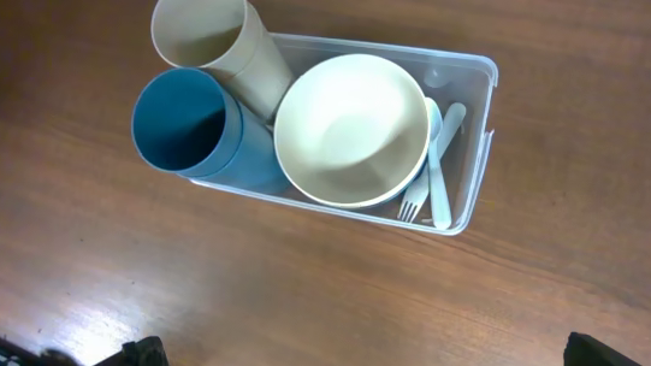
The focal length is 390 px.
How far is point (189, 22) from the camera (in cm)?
38.1
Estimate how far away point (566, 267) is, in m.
0.444
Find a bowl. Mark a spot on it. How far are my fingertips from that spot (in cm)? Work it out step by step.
Where the fingertips would meet: pixel (355, 358), depth ≈ 9.5 cm
Bowl: pixel (350, 124), depth ≈ 49.1 cm
Forward = object depth - fingertip depth = 49.1 - 9.5 = 39.6 cm
Right of the fingertips ≈ -0.7 cm
Down from the fingertips ≈ -14.9 cm
Straight-line distance = sqrt(forward^2 + right^2 + down^2) = sqrt(39.6^2 + (-0.7)^2 + (-14.9)^2) = 42.3 cm
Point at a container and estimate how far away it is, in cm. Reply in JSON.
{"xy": [457, 77], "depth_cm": 43.5}
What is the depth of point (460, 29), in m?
0.506
